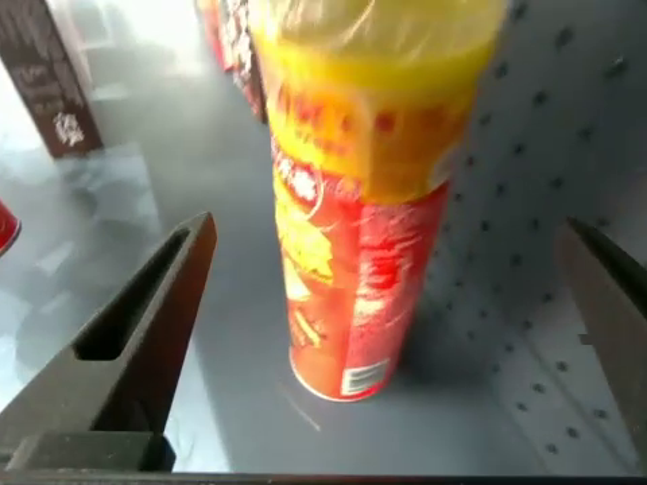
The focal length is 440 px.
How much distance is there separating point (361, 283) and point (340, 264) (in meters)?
0.014

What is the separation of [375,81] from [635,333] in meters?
0.079

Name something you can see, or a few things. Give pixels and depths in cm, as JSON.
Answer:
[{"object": "dark box", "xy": [43, 68], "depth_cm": 34.1}]

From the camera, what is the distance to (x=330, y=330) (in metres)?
0.206

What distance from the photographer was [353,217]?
14.5cm

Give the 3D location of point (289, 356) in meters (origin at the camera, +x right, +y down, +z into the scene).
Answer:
(-0.022, 0.075, 0.291)

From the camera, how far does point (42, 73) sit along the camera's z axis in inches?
13.52

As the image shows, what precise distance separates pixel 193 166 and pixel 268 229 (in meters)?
0.106

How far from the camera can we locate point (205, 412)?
0.869ft

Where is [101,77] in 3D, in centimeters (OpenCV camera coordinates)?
(-24.4, -18.3, 50.4)

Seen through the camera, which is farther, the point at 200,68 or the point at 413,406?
the point at 200,68

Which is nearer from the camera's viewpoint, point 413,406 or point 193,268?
point 193,268

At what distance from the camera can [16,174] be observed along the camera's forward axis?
1.299 ft

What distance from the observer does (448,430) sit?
0.861 feet

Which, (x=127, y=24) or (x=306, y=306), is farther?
(x=127, y=24)

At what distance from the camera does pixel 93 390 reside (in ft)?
0.239

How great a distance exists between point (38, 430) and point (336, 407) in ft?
0.724

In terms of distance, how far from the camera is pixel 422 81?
0.106 metres
